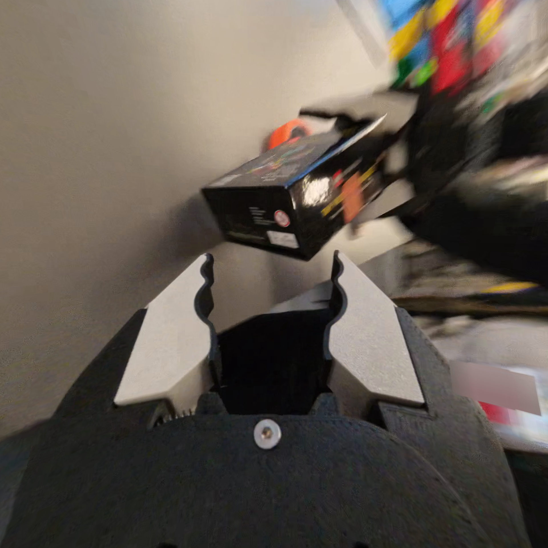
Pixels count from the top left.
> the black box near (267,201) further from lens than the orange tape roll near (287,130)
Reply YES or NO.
NO
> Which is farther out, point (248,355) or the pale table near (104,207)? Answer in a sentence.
The farther one is point (248,355).
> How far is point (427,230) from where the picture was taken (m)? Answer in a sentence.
It's 0.330 metres away.
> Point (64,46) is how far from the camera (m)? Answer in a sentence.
The depth is 0.154 metres.
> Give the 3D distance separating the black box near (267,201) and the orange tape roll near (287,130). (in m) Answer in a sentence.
My estimate is 0.208 metres.
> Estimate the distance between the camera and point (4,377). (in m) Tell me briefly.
0.126 metres or so.
